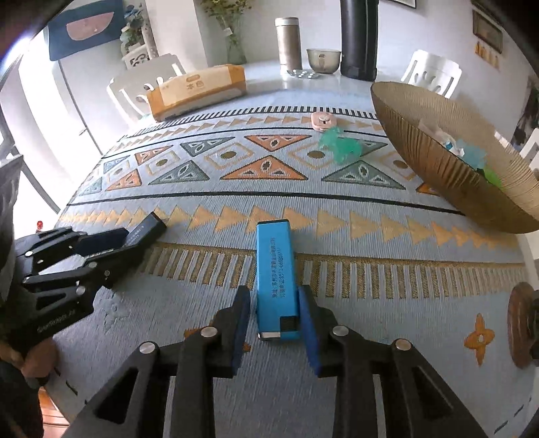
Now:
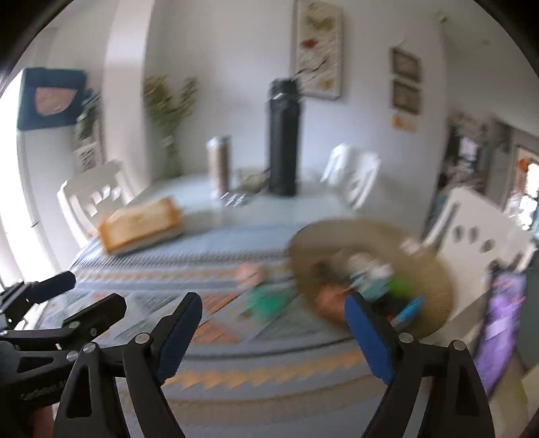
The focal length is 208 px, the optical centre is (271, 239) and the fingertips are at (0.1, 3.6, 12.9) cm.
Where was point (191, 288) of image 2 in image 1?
[250, 130]
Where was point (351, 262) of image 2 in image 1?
[438, 136]
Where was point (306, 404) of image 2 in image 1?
[390, 275]
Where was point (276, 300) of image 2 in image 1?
[353, 147]
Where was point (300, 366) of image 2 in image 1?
[382, 221]
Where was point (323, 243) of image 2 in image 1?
[406, 110]
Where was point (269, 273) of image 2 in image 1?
[344, 125]
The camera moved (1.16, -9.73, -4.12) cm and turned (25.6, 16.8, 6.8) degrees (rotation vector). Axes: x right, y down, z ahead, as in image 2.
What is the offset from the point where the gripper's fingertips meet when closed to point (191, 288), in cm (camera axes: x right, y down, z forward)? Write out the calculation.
Match in image 1: (250, 130)
Lens distortion: too large to triangulate
Estimated depth ≈ 31.1 cm
Right of the camera ≈ -13.0 cm
Down from the camera ≈ 7.9 cm
Offset = (right, down, depth) - fingertips = (-13.0, 7.9, 31.1) - (0.1, 3.6, 12.9) = (-13.1, 4.3, 18.2) cm
Would closing now pinch that exact spot? no
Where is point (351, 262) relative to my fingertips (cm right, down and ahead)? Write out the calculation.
Match in image 1: (438, 136)
Lens distortion: too large to triangulate
Estimated depth ≈ 34.9 cm
Right of the camera ≈ 14.2 cm
Down from the camera ≈ 4.1 cm
Offset = (right, down, depth) - fingertips = (14.2, 4.1, 34.9) - (0.1, 3.6, 12.9) = (14.1, 0.5, 22.0) cm
Would closing now pinch that exact spot? no
